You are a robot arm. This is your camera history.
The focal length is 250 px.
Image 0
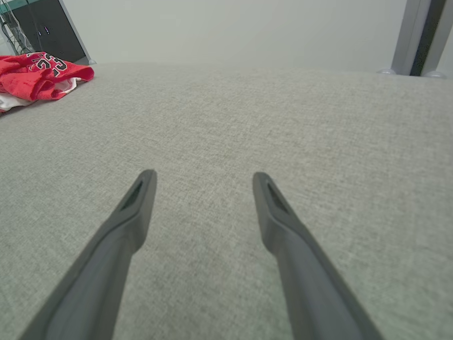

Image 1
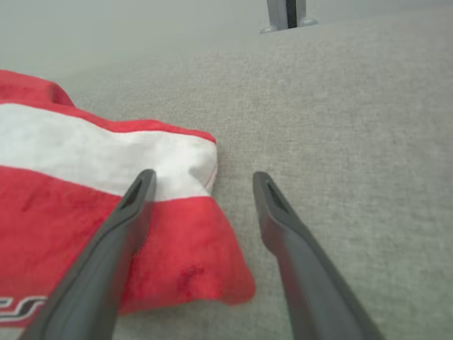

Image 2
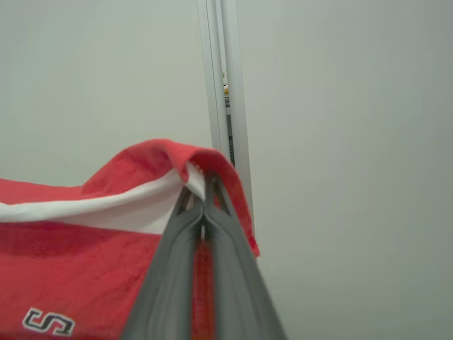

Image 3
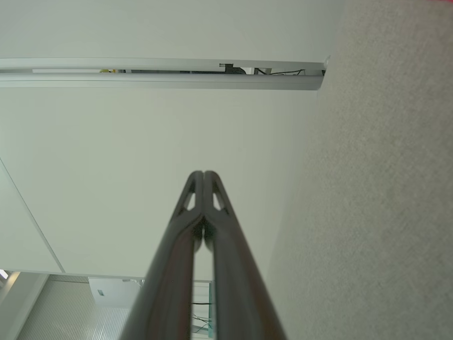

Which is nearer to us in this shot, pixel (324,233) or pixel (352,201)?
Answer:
pixel (352,201)
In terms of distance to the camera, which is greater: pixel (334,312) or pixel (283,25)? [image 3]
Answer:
pixel (283,25)
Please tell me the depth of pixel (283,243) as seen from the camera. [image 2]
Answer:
57.4 cm
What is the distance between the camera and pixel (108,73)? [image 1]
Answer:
30.4 cm
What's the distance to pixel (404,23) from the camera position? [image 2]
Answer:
46.7 cm
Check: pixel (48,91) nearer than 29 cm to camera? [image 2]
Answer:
no
